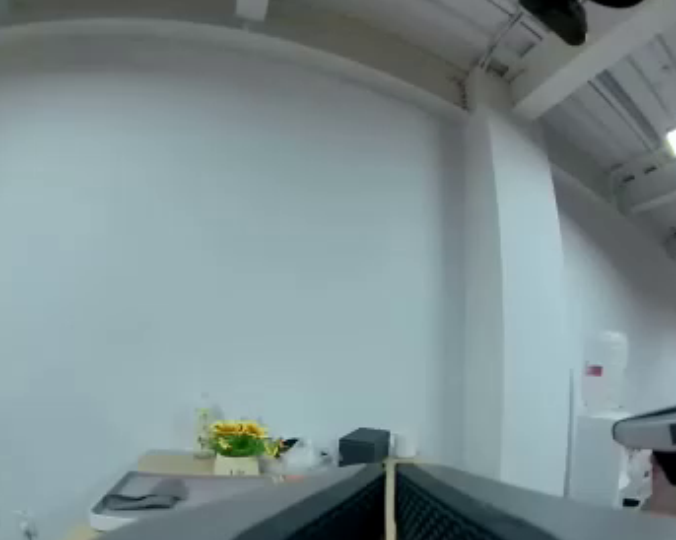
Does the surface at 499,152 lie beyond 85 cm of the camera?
Yes
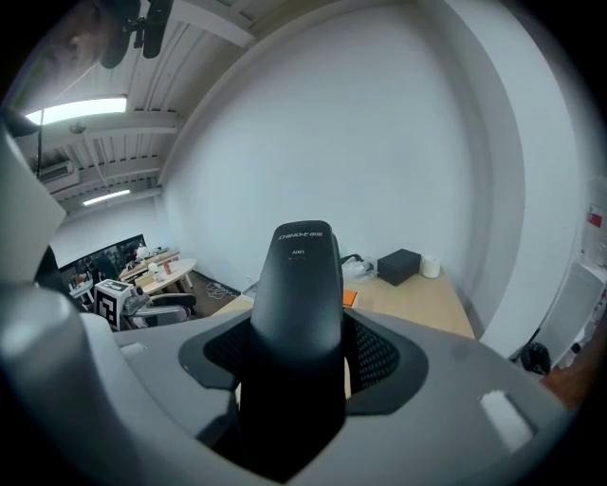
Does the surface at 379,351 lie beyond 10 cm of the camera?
No
